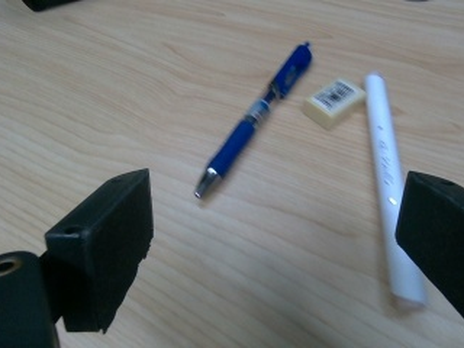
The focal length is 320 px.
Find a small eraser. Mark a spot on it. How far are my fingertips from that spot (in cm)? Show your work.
Where the fingertips would meet: at (268, 192), depth: about 11.2 cm
Small eraser: at (329, 105), depth: about 18.8 cm
Forward = object depth - fingertip depth = 18.8 - 11.2 = 7.6 cm
Right of the fingertips: about 4.3 cm
Down from the fingertips: about -4.7 cm
Straight-line distance = sqrt(forward^2 + right^2 + down^2) = sqrt(7.6^2 + 4.3^2 + (-4.7)^2) = 9.9 cm
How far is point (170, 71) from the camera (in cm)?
23.7
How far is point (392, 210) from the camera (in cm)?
14.8
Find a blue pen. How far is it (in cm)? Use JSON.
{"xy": [296, 65], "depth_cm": 21.8}
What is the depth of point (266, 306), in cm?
13.7
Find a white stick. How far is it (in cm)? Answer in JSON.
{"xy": [405, 273], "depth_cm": 13.0}
